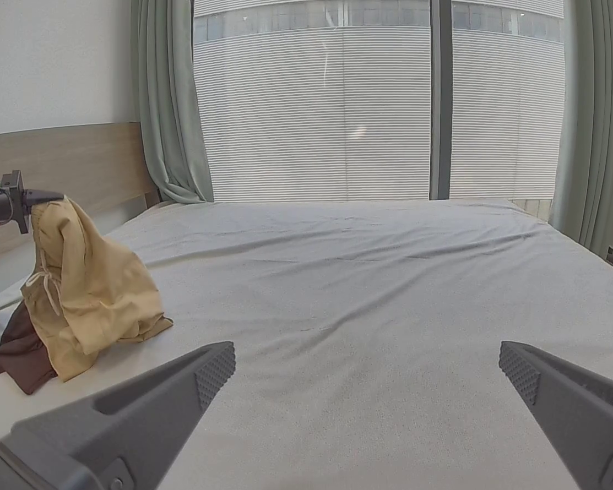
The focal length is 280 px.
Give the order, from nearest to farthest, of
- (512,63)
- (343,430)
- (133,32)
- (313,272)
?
(343,430) < (313,272) < (512,63) < (133,32)

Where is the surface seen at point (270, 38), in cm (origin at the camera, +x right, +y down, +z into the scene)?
(-24.5, -111.7, 134.2)

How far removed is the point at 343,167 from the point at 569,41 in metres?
1.455

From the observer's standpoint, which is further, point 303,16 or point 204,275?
point 303,16

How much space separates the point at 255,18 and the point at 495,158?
1.558 m

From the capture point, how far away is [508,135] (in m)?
1.191

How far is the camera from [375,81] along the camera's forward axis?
1.336 meters

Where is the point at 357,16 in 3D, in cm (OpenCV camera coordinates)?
(22.5, -121.4, 121.4)

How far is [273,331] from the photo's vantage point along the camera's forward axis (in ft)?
1.905

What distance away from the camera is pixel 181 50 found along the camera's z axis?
1.263 meters

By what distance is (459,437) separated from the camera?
0.307m

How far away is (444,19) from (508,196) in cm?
101.8

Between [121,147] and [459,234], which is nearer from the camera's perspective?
[459,234]

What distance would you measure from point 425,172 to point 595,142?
997 millimetres

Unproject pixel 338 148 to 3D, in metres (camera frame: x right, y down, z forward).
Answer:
(0.169, -0.531, 1.510)

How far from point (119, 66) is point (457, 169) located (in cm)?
193.3

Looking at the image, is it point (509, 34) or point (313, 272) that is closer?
point (313, 272)

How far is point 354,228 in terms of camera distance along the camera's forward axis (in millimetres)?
1079

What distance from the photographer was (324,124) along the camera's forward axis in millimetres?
1478

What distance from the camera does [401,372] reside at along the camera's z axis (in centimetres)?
43.7

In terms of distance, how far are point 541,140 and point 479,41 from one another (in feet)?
2.123

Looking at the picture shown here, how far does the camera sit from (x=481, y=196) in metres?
1.345

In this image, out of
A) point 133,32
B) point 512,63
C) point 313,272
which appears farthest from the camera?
point 133,32
